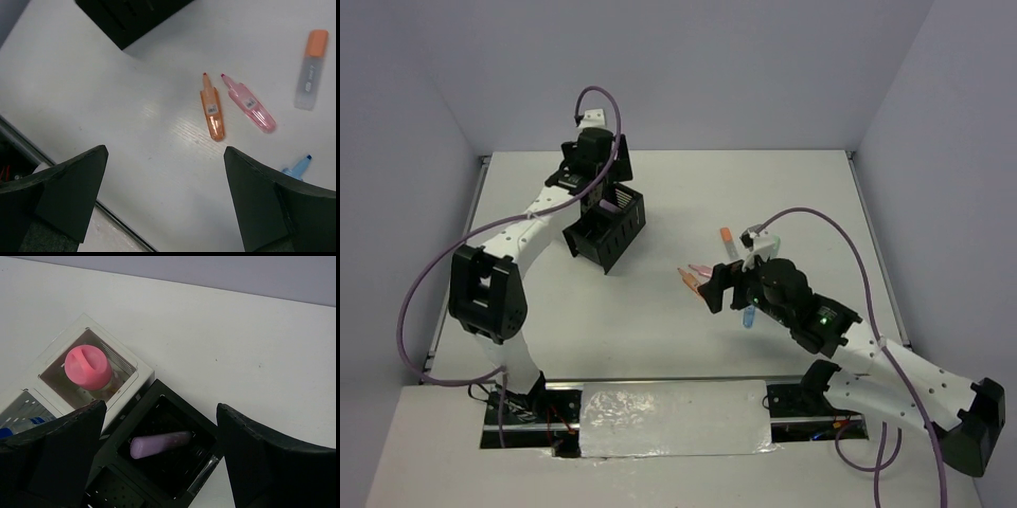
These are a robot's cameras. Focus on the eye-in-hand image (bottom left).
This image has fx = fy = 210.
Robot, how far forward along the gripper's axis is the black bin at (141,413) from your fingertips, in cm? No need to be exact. About 3cm
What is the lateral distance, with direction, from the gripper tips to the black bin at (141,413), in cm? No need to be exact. Left by 2cm
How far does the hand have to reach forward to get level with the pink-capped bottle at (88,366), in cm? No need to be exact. About 5cm
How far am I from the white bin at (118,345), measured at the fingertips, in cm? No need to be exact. About 11cm
